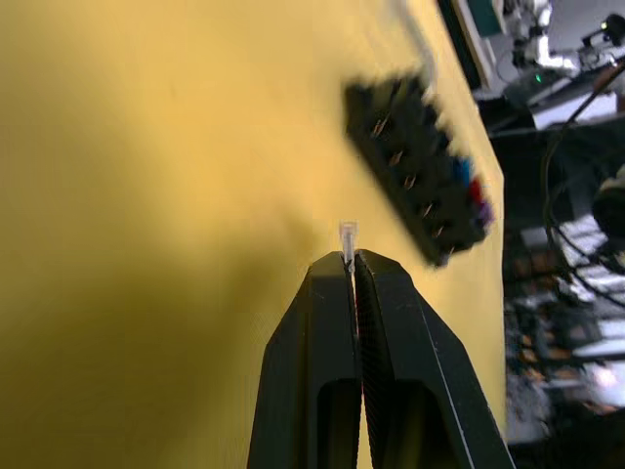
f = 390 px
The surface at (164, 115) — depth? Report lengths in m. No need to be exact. 0.09
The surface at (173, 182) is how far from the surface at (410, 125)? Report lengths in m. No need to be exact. 0.12
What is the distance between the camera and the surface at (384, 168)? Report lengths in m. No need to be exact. 0.18
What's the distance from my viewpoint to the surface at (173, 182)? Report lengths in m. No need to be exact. 0.09
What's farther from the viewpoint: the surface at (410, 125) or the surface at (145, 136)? surface at (410, 125)
